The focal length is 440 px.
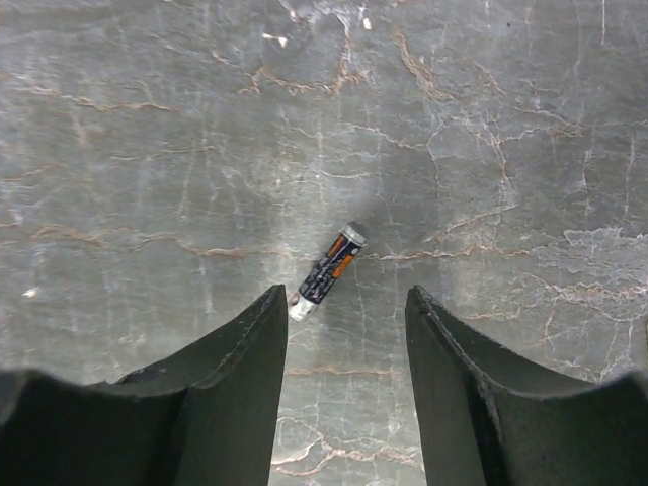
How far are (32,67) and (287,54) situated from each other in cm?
10.3

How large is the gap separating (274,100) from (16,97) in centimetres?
10.6

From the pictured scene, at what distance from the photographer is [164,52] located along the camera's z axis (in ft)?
0.56

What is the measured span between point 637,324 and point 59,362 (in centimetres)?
24.1

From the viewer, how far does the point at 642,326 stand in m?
0.16

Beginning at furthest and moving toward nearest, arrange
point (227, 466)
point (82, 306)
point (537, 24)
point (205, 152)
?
point (82, 306) → point (205, 152) → point (537, 24) → point (227, 466)

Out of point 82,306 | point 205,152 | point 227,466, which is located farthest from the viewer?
point 82,306

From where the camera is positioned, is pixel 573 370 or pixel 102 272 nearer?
pixel 573 370

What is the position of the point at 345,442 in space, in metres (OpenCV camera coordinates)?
(0.010, 0.085, 0.185)

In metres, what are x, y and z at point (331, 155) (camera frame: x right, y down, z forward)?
(0.003, -0.033, 0.165)

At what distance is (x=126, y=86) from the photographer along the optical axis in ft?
0.57

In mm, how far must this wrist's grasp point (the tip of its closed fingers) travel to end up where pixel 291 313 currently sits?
36

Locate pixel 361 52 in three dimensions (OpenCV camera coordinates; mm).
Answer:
(14, -69, 157)

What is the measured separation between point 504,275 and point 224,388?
123 millimetres

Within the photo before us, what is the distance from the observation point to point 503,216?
6.24 inches

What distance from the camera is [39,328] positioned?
200 mm

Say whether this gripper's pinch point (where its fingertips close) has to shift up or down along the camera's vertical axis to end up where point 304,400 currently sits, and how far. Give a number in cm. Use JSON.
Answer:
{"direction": "down", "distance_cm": 4.9}

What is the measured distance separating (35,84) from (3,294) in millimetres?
91

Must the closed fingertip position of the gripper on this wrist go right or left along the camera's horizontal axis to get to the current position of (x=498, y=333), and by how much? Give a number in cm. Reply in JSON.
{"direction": "right", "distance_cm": 6.0}

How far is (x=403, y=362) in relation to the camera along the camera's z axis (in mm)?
175

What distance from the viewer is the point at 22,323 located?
20.1 cm

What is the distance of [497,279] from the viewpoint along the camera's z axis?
0.16 m

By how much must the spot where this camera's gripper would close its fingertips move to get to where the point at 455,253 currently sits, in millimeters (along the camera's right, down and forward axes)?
(42, -13, 15)

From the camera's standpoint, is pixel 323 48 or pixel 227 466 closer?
pixel 227 466

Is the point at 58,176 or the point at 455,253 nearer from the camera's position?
the point at 455,253

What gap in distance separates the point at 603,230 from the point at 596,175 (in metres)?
0.02

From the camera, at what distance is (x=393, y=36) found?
0.507 ft
